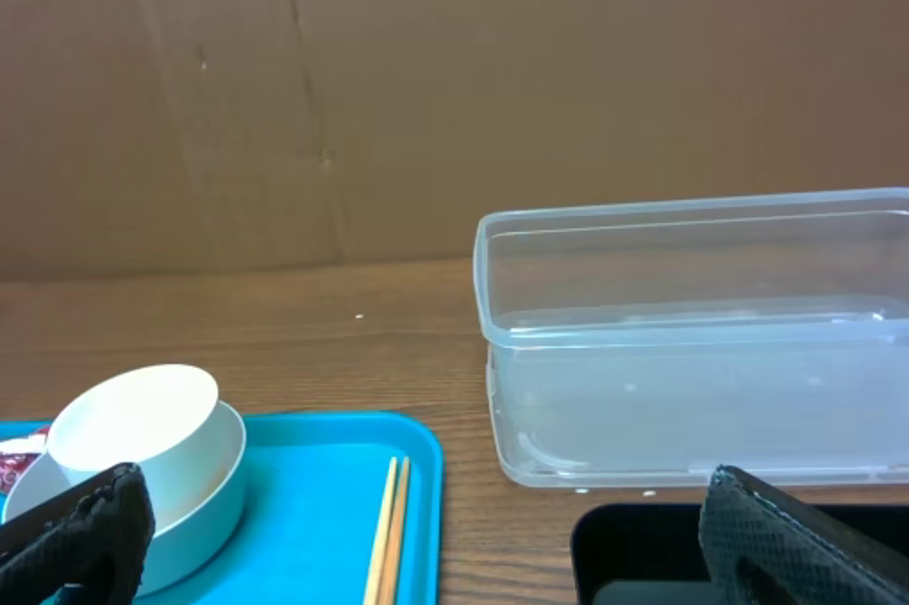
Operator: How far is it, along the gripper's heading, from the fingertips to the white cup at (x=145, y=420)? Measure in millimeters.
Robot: 160 mm.
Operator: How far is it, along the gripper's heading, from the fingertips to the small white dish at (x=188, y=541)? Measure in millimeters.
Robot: 132 mm.
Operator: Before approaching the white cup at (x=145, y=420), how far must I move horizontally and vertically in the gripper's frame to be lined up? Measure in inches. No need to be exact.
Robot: Left: 5 in; down: 4 in.
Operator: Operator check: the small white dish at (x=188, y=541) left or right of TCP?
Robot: Left.
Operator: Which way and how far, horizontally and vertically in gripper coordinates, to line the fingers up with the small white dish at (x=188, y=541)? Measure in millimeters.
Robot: Left: 116 mm; down: 162 mm.
